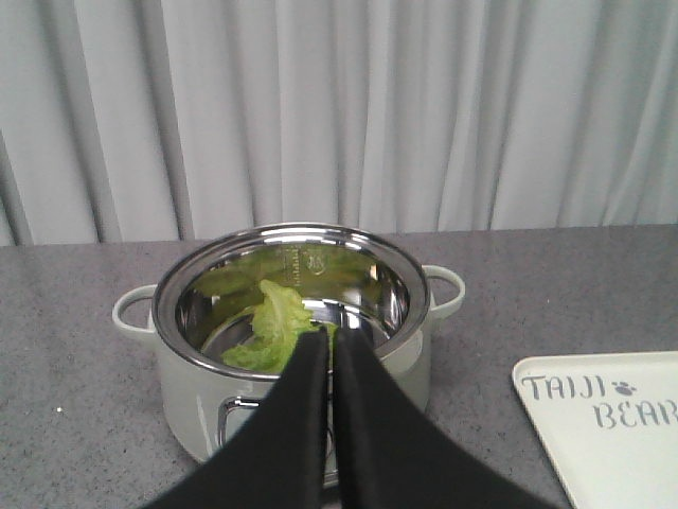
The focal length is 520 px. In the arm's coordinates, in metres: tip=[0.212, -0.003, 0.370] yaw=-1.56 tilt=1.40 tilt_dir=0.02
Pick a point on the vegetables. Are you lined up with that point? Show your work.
Vegetables: pixel (271, 322)
Where the gripper would land if lowered vertically: below the image
Gap right in the image ≈ -0.052 m
Gap up in the image ≈ 0.300 m
Image right, in the arm's axes = (cos(yaw), sin(yaw)) = (cos(-1.56), sin(-1.56)) = (0.011, -1.000)
Image up, in the arm's axes = (-sin(yaw), cos(yaw)) = (1.000, 0.011)
Move = gap right × image right + gap up × image up = -0.052 × (0.011, -1.000) + 0.300 × (1.000, 0.011) = (0.299, 0.055) m
Target = tip + move = (0.212, -0.003) + (0.299, 0.055) = (0.511, 0.052) m
Length of the move = √(0.299² + 0.055²) = 0.304 m
Lined up (within 0.02 m)? 0.304 ≥ 0.02, so no
